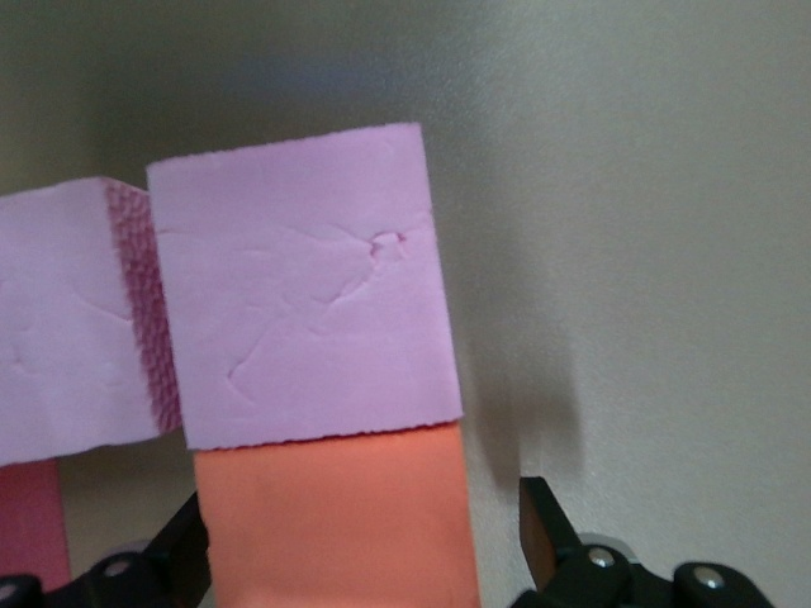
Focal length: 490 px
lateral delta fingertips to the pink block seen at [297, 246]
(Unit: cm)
left: 1.3 cm
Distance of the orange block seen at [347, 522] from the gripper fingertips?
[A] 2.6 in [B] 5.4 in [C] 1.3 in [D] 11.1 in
[A]
